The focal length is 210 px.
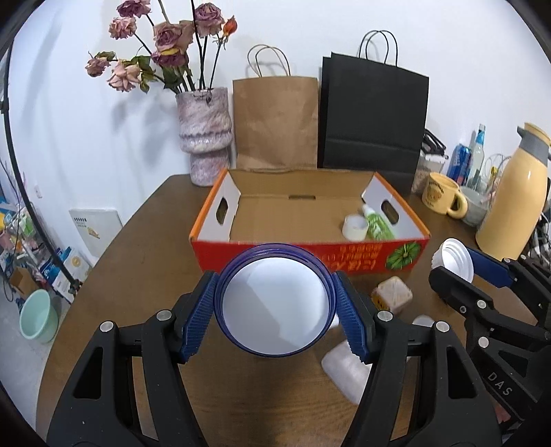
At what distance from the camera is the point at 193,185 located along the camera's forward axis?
520mm

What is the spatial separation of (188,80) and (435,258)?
19.21 inches

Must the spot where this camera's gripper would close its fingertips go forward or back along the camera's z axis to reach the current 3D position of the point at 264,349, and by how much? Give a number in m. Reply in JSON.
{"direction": "back", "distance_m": 0.028}

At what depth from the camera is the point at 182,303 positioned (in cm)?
8.4

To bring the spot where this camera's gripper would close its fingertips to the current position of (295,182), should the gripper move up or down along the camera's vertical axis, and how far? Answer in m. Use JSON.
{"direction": "up", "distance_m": 0.109}

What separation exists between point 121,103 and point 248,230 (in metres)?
0.591

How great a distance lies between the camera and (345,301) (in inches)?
3.66

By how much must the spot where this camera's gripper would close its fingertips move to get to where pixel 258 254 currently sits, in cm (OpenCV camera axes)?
(-1.0, -1.2, 0.1)

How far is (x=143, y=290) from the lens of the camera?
0.250 metres

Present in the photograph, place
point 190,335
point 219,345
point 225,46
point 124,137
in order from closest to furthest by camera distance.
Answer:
point 190,335, point 219,345, point 225,46, point 124,137

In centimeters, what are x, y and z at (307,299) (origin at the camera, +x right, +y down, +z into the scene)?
(1.9, 4.8, 11.8)

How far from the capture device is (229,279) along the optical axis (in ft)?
0.407

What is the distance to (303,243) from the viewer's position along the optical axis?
0.238 meters

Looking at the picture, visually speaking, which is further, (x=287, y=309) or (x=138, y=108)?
(x=138, y=108)

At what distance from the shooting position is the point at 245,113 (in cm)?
46.5

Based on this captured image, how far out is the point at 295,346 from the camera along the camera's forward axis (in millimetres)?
103

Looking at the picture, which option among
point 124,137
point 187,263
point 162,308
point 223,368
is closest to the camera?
point 223,368

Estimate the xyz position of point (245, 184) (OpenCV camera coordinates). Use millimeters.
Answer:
(-60, -70, 443)

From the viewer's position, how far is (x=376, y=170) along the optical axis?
45.8 centimetres

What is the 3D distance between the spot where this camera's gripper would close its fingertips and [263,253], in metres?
0.014

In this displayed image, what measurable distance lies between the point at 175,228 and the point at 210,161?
189 mm

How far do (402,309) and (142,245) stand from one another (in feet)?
1.396

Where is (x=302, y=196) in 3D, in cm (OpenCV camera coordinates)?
(6.2, -4.7, 46.0)

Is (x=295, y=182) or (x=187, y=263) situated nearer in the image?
(x=187, y=263)

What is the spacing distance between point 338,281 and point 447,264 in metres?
0.090

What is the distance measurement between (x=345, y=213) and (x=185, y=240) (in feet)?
1.013

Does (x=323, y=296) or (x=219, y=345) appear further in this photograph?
(x=219, y=345)
